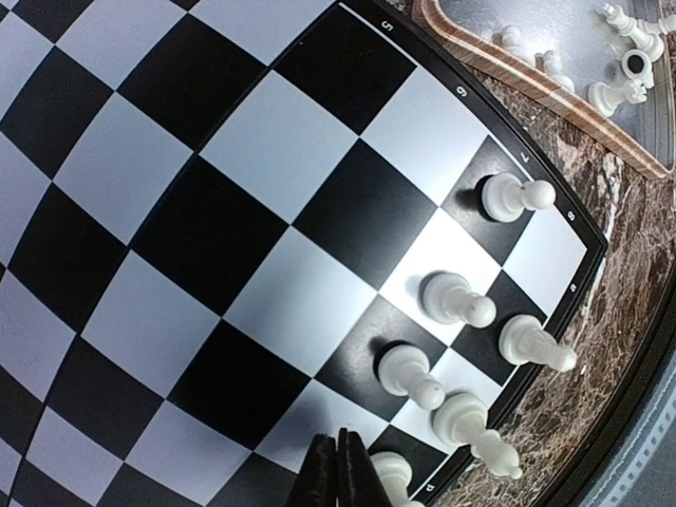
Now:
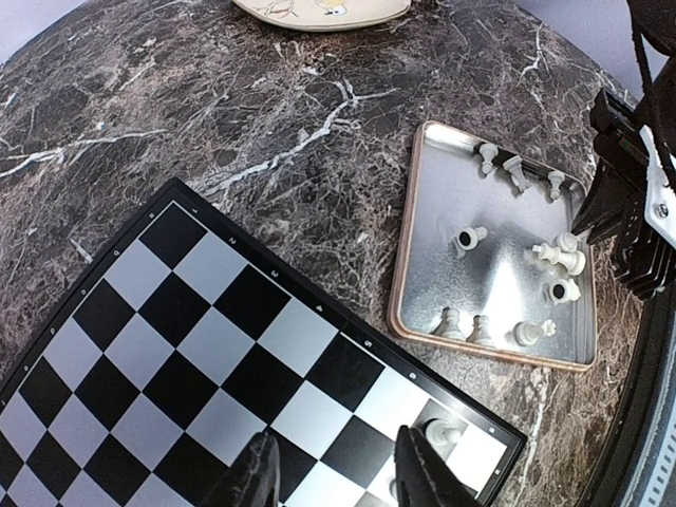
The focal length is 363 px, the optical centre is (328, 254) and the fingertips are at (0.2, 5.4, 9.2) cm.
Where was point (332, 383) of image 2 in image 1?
[323, 80]
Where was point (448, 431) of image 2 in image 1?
[526, 189]
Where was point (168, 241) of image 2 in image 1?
out of view
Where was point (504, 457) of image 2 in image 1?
[583, 266]
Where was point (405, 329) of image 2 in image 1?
[447, 21]
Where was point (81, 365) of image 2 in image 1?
out of view
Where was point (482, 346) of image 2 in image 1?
[556, 84]
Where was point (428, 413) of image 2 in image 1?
[484, 163]
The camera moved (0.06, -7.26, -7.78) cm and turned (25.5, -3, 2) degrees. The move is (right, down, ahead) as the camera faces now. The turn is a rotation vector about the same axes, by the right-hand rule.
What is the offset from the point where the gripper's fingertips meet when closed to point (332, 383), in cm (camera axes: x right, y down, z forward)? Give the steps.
In image 1: (323, 80)
Lens distortion: too large to triangulate
Depth ≈ 18.5 cm
Right of the camera ≈ 0.2 cm
Down from the camera ≈ 6.8 cm
From the fingertips = (right, down, depth) − fingertips = (0.2, 6.8, 18.5) − (0.2, 5.4, 9.2) = (0.0, 1.4, 9.3) cm
Between the fingers? no
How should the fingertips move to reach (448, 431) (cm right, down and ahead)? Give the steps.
In image 1: (526, 189)
Lens distortion: large, but it mostly cancels out here
Without the rotation = (526, 189) rotated by (-25.5, 3, -2) degrees = (556, 346)
Parallax in x = 556 − 448 = 108 px
Pixels from centre = 556 − 328 = 228 px
Depth = (focal length × move right − pixels from centre × move ahead) / parallax = (363 × 0.06 − 228 × (-7.78)) / 108 = (21.78 − (-1773.84)) / 108 = 1795.62 / 108 = 16.6 cm
Right of the camera ≈ 6.2 cm
Down from the camera ≈ 9.1 cm
From the fingertips = (right, down, depth) − fingertips = (6.2, 9.1, 16.6) − (0.2, 5.4, 9.2) = (6.0, 3.7, 7.4) cm
Between the fingers? no
